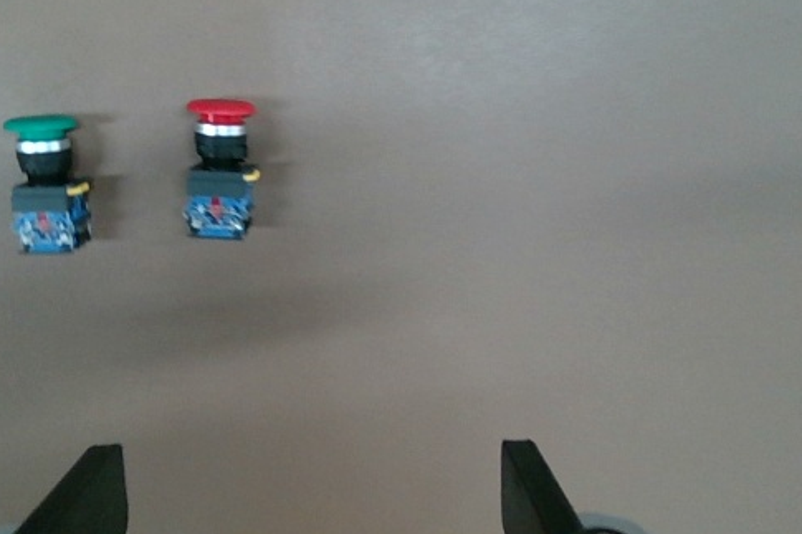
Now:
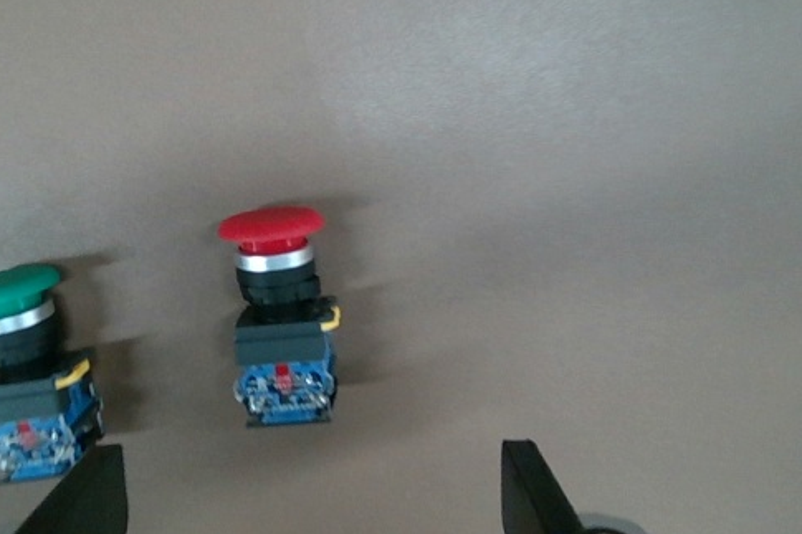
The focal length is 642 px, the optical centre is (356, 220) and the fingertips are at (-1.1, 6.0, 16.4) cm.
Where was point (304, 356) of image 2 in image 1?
[230, 194]
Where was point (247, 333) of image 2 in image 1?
[196, 174]
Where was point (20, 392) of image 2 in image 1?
[42, 193]
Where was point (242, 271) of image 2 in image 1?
[198, 134]
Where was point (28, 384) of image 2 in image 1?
[49, 188]
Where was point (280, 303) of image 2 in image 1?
[220, 158]
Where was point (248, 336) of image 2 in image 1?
[197, 176]
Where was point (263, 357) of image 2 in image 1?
[204, 192]
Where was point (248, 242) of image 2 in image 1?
[205, 113]
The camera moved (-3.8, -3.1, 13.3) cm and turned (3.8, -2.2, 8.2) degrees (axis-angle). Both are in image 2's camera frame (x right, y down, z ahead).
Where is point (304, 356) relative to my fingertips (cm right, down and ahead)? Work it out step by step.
Same point in image 1: (230, 194)
Lens distortion: small
Corrected for the turn = (230, 194) rotated by (-3.8, 2.2, -8.2) degrees = (256, 253)
Parallax in y = 253 - 356 = -103 px
Pixels from centre = 253 - 220 = 33 px
Depth = (focal length · move down - pixels from centre · move ahead) / parallax = (642 · (-3.1) - 33 · 13.3) / (-103) = (-1990.2 - 438.9) / (-103) = -2429.1 / (-103) = 23.6 cm
Right of the camera = (x - centre x) · depth / focal length = (304 - 356) · 23.6 / 642 = -1.9 cm
Down from the camera = (y - centre y) · depth / focal length = (356 - 220) · 23.6 / 642 = 5.0 cm
Offset = (right, down, depth) - fingertips = (-1.9, 5.0, 23.6) - (-1.1, 6.0, 16.4) = (-0.8, -1.0, 7.2) cm
If I closed now, would that point be between the fingertips? no
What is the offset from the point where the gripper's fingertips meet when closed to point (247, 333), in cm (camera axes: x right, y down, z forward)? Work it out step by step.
Same point in image 1: (196, 174)
Lens distortion: small
Corrected for the turn = (196, 174) rotated by (-3.8, 2.2, -8.2) degrees = (220, 238)
Parallax in y = 238 - 333 = -95 px
Pixels from centre = 238 - 220 = 18 px
Depth = (focal length · move down - pixels from centre · move ahead) / parallax = (642 · (-3.1) - 18 · 13.3) / (-95) = (-1990.2 - 239.4) / (-95) = -2229.6 / (-95) = 23.5 cm
Right of the camera = (x - centre x) · depth / focal length = (247 - 356) · 23.5 / 642 = -4.0 cm
Down from the camera = (y - centre y) · depth / focal length = (333 - 220) · 23.5 / 642 = 4.1 cm
Offset = (right, down, depth) - fingertips = (-4.0, 4.1, 23.5) - (-1.1, 6.0, 16.4) = (-2.9, -1.9, 7.1) cm
If I closed now, would that point be between the fingertips? no
